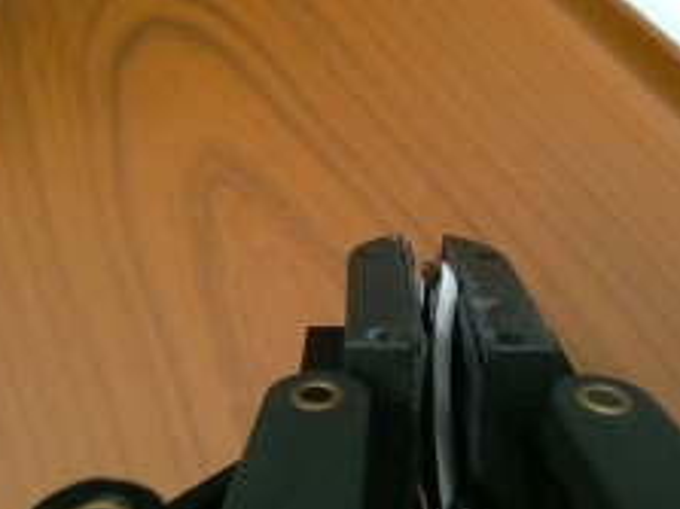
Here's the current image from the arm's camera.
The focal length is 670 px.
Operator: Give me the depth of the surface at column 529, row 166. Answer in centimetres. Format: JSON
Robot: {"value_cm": 17.2}
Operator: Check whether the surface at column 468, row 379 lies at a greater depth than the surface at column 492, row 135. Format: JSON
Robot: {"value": false}
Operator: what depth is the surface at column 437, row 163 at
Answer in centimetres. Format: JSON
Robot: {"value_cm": 17.7}
